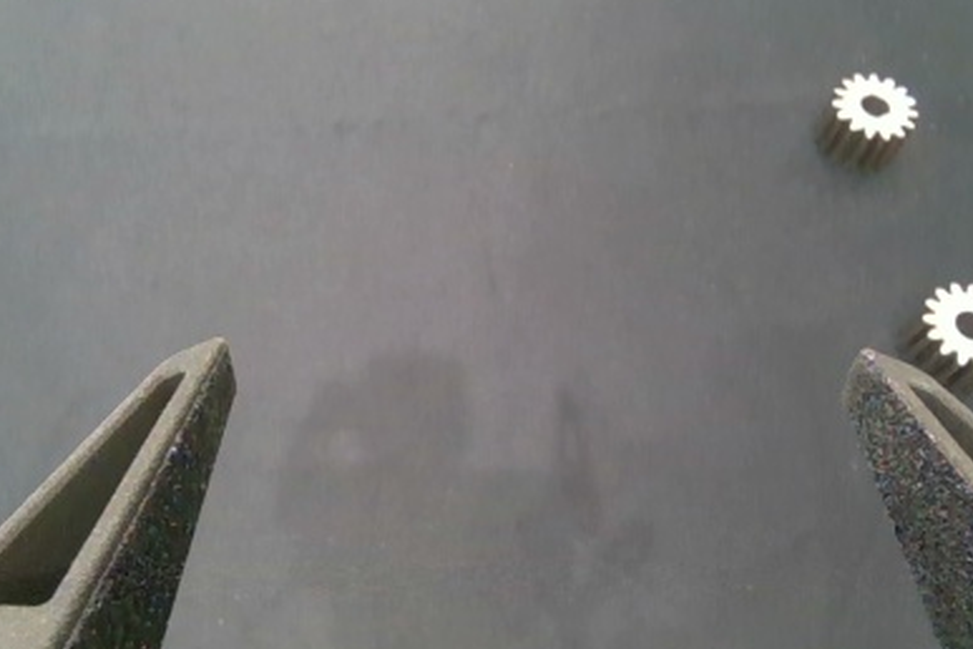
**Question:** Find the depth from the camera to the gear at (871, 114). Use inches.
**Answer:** 16.0 in

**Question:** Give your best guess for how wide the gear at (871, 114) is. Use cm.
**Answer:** 3.9 cm

